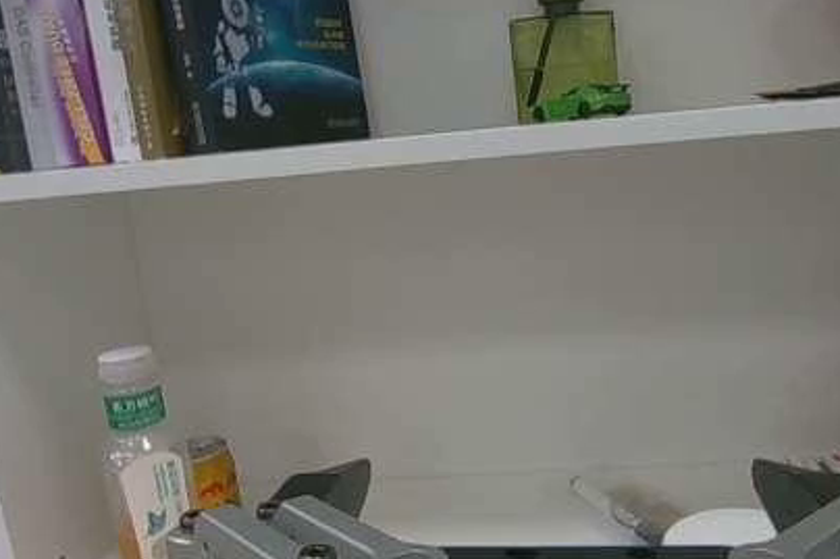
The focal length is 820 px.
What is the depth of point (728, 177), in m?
0.748
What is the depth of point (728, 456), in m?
0.804
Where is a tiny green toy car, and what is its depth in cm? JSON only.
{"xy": [597, 98], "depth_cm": 56.1}
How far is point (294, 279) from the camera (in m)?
0.809
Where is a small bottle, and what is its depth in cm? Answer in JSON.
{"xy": [140, 468], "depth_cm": 61.3}
